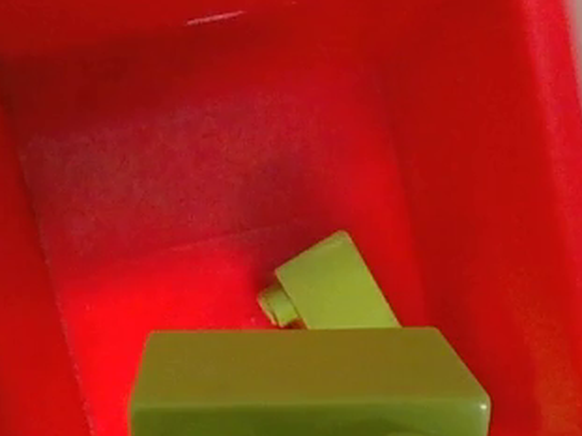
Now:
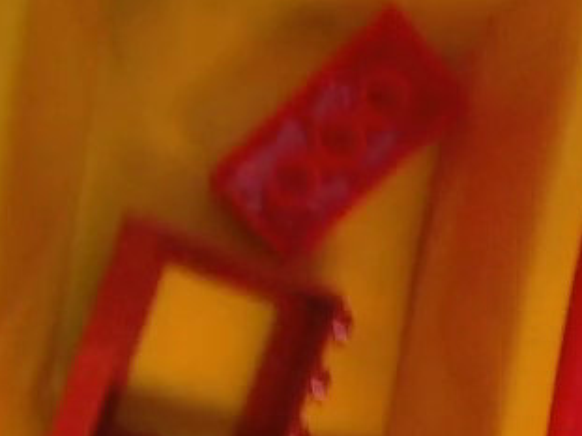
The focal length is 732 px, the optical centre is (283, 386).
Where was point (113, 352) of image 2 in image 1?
out of view
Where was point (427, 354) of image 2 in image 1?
out of view
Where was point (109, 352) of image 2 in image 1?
out of view
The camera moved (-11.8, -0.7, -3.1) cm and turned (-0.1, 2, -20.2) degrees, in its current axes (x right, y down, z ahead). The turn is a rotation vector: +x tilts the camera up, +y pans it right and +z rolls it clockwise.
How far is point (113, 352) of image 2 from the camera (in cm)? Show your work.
Same point in image 1: out of view, so can't triangulate
Depth ≈ 17.5 cm
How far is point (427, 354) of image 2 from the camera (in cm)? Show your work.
Same point in image 1: out of view, so can't triangulate
Depth ≈ 19.5 cm
